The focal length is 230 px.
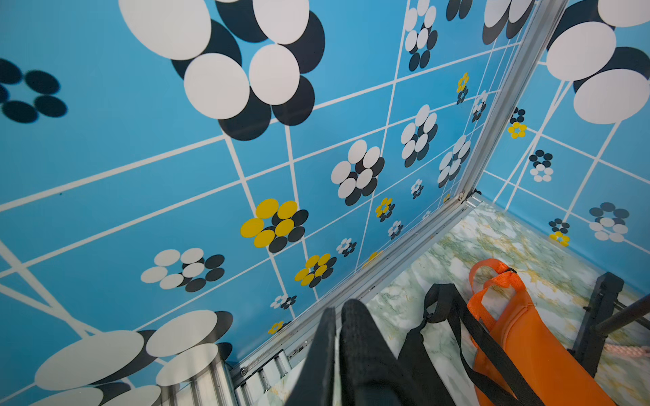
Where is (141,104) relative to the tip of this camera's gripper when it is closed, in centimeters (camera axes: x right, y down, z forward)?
(-13.9, -10.8, 6.6)

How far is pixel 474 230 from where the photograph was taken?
57.0cm

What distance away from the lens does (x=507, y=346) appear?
0.356 metres

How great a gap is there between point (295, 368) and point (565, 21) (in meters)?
0.757

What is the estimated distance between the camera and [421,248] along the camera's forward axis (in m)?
0.540

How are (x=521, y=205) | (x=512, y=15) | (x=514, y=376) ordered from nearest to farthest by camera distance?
(x=514, y=376), (x=512, y=15), (x=521, y=205)

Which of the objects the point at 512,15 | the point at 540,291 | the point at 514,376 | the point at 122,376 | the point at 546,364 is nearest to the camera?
the point at 122,376

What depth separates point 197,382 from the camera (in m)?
0.365

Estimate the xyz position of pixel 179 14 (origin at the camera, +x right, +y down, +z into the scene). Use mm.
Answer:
(-104, -110, 151)

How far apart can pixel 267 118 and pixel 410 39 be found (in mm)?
201

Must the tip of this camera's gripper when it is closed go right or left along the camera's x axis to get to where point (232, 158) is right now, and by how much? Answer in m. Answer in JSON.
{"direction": "left", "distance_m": 0.101}

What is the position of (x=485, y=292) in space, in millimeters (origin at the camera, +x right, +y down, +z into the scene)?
(297, 189, 451)

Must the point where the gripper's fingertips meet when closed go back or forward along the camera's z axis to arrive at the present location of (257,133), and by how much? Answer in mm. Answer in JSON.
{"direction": "forward", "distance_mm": 129}

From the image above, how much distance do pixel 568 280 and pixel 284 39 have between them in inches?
26.61

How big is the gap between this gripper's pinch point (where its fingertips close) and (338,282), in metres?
0.440

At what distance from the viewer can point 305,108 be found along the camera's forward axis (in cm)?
24.2

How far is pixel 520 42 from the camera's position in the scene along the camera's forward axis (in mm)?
461

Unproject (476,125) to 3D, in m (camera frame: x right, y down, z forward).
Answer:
(0.335, -0.146, 0.541)

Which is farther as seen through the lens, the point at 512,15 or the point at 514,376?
the point at 512,15

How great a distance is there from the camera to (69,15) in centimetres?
12.6

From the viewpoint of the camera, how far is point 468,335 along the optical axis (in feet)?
1.354

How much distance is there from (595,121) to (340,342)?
64.4cm

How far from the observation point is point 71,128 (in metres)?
0.147

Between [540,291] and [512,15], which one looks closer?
[512,15]

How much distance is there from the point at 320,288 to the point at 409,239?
271mm

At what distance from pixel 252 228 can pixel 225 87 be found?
154 millimetres

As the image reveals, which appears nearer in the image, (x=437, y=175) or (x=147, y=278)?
(x=147, y=278)
